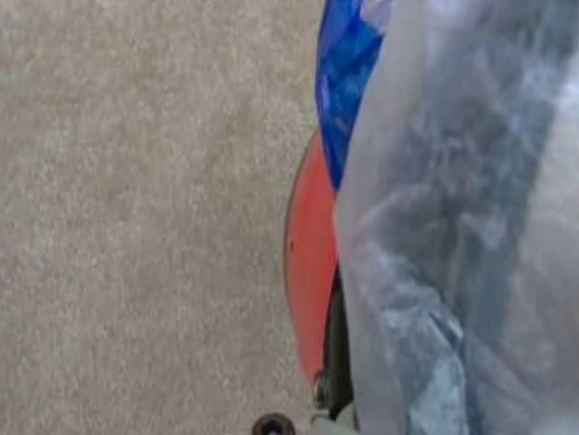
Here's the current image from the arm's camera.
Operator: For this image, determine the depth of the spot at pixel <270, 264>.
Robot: Approx. 42.2 cm.
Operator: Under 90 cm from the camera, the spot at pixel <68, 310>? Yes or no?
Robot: Yes.
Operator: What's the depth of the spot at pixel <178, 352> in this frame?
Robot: Approx. 39.3 cm.
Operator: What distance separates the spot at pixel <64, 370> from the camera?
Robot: Approx. 38.3 cm.
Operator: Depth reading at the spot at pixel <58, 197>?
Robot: Approx. 41.2 cm.
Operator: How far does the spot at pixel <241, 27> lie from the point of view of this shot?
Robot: Approx. 46.3 cm.
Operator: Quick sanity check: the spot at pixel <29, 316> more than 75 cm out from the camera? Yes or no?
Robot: No.
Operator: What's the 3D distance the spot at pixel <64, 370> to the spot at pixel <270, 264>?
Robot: Approx. 16.2 cm.
